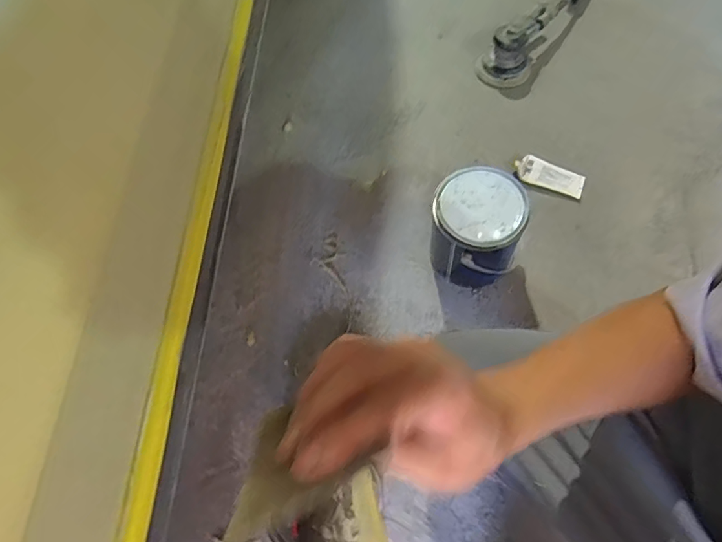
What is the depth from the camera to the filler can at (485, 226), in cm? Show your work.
Edge pixels: (480, 165), (479, 288)
Actual span parallel to the image plane ≈ 20.6 cm
Span in the image = √((480 - 479)² + (288 - 165)²) = 123 px
Focal length ≈ 480 px
Distance from the camera = focal length · actual span / span in the image = 480 · 20.6 / 123 = 80.4 cm
